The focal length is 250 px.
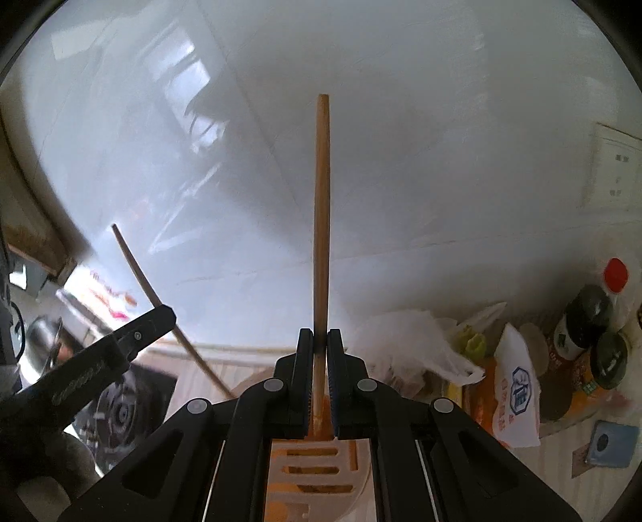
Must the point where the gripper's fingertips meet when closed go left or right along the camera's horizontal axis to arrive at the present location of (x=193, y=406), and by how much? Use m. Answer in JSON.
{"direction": "left", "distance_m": 0.042}

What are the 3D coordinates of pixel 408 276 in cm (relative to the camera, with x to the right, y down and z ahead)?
(9.1, 0.3, 24.1)

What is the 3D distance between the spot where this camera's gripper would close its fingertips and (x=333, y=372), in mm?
39

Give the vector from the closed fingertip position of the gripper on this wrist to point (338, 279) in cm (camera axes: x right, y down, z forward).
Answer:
(1.9, -3.0, 12.9)

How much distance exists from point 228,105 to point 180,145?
62mm

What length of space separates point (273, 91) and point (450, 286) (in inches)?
9.78

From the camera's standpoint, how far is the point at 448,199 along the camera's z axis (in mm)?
173

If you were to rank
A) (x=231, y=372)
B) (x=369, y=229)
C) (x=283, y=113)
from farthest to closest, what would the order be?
(x=231, y=372) → (x=369, y=229) → (x=283, y=113)

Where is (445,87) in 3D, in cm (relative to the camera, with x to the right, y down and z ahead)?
(8.3, -12.2, 11.2)

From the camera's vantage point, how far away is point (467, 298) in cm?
25.1

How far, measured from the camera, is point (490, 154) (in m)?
0.137

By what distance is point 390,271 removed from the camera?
0.791 ft

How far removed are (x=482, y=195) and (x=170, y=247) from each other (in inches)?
13.30

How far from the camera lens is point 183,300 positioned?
355 mm

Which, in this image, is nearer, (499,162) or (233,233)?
(499,162)

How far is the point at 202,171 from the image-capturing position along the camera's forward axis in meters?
0.189

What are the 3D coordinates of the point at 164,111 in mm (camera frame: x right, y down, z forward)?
(-131, -137, 144)

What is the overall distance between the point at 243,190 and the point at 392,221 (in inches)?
5.16

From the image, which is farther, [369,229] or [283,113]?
[369,229]

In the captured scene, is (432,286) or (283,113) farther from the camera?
(432,286)

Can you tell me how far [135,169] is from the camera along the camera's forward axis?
0.188 m

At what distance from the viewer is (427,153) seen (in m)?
0.151

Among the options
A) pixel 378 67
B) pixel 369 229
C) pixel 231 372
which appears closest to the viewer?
pixel 378 67

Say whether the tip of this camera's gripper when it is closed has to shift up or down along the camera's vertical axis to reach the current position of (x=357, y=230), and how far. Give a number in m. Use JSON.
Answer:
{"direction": "up", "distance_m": 0.074}

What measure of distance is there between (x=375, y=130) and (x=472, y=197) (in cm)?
9.6

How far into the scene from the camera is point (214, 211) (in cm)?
22.1

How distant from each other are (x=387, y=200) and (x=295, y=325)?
22.4 cm
